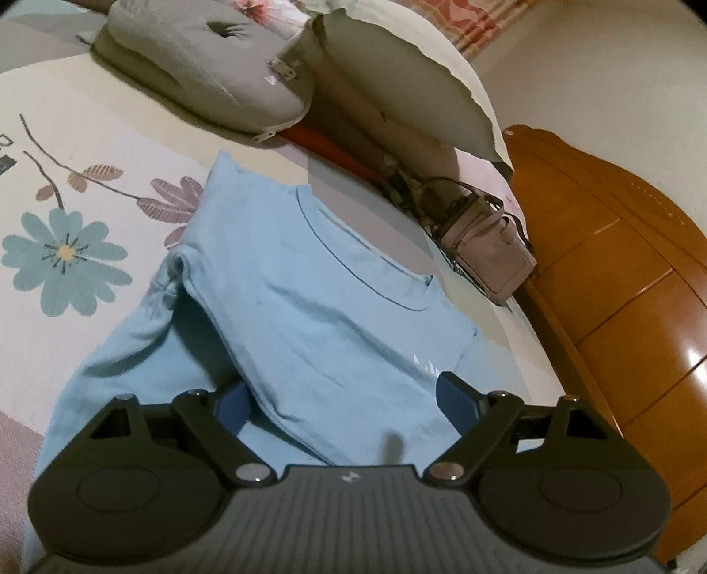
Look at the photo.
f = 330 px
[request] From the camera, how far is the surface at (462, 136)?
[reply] Approx. 495 millimeters
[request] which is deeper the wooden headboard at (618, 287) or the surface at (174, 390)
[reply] The wooden headboard at (618, 287)
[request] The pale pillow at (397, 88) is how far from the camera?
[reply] Approx. 443 millimeters
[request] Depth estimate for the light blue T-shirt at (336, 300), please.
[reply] Approx. 231 millimeters
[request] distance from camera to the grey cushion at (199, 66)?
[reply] Approx. 246 millimeters
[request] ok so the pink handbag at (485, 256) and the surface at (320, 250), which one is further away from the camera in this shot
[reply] The pink handbag at (485, 256)
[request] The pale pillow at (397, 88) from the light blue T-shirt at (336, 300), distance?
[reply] Approx. 404 millimeters
